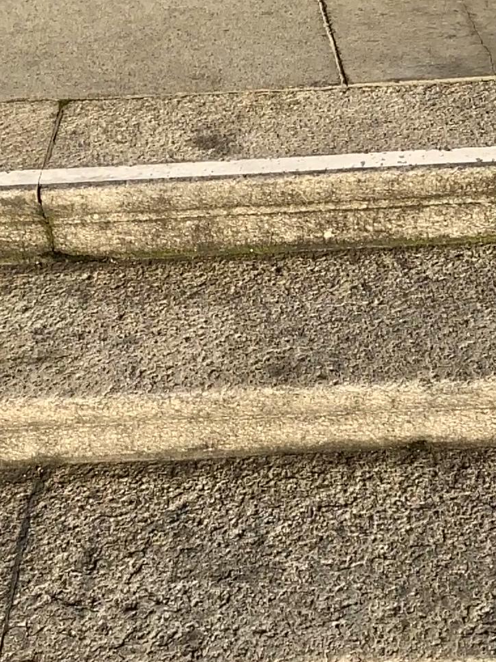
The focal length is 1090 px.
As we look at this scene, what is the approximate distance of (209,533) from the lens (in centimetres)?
135

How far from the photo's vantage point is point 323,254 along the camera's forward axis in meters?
1.63

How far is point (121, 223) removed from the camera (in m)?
1.59

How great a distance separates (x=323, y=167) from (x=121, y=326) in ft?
1.20

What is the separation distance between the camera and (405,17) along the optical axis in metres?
2.13

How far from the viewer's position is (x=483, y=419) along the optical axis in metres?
1.39

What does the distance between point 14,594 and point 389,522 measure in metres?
0.46

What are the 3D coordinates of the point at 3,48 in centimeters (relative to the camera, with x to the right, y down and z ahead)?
(-47, -54, 208)

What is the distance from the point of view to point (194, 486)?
1.42 m

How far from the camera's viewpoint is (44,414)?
139cm

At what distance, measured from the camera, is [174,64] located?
1.97 m

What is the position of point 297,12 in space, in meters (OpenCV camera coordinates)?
(0.10, -0.65, 2.20)

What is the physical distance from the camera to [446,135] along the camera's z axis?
164 centimetres

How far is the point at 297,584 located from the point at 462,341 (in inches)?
15.2

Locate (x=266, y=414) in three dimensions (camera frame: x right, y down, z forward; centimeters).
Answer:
(2, 11, 140)
